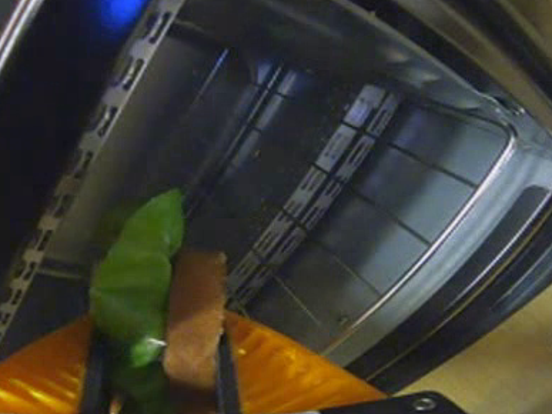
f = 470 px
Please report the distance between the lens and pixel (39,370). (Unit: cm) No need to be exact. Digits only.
10
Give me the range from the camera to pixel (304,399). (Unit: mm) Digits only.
100
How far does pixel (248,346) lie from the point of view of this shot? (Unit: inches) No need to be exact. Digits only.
5
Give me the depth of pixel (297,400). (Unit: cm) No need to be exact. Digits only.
10
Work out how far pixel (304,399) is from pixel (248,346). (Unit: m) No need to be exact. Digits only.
0.03
